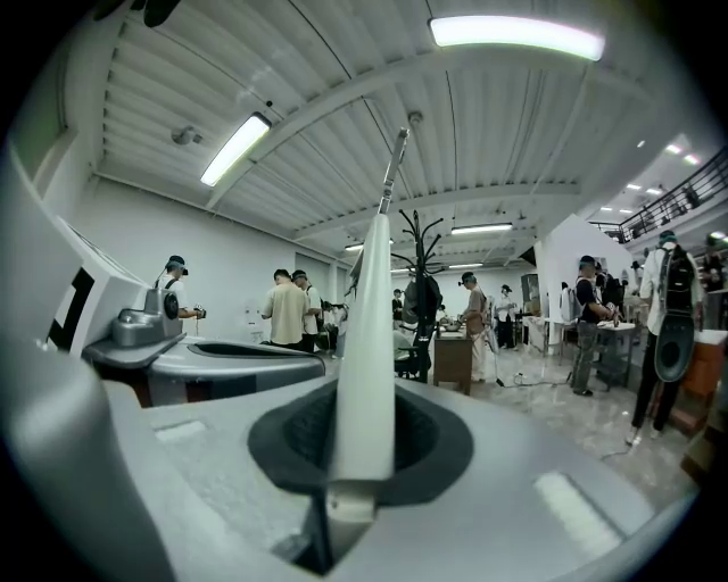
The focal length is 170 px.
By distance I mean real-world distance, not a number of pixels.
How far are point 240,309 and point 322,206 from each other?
2.524m

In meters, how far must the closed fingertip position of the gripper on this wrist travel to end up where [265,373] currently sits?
0.054

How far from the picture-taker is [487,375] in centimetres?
224.3

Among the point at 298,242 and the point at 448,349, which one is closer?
the point at 448,349

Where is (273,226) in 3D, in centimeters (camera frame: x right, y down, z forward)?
(-196.6, -135.4, 334.7)

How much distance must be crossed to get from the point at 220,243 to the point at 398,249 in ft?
13.937

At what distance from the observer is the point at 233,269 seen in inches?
110.97

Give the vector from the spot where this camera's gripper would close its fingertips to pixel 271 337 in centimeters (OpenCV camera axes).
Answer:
(-106.6, 50.0, 169.4)

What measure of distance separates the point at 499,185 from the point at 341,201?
2.636m

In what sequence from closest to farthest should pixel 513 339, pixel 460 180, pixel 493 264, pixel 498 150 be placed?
pixel 498 150, pixel 460 180, pixel 513 339, pixel 493 264

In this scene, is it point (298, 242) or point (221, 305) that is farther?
point (298, 242)

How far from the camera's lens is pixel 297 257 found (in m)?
4.252

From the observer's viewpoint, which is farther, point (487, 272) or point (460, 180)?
point (487, 272)

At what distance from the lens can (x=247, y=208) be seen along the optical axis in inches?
107.16

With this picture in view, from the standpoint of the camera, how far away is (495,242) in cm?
394.4

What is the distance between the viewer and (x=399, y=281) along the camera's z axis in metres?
4.330

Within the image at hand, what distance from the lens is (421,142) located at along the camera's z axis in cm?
157.5

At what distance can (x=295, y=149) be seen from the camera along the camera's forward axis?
1646 millimetres

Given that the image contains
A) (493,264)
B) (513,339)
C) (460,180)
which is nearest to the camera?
(460,180)

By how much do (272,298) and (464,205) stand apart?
3494 millimetres

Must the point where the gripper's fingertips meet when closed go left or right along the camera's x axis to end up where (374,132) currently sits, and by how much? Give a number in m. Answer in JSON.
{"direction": "right", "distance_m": 0.120}

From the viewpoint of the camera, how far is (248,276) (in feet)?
10.130

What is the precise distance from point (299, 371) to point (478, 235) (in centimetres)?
492.1

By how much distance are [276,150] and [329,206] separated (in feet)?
4.680

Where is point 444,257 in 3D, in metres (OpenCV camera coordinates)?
(2.512, -1.001, 5.077)

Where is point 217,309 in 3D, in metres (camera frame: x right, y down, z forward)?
(-2.626, 0.369, 2.518)

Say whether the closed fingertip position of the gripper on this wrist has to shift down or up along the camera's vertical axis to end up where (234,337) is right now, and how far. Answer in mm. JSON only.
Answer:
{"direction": "down", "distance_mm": 851}
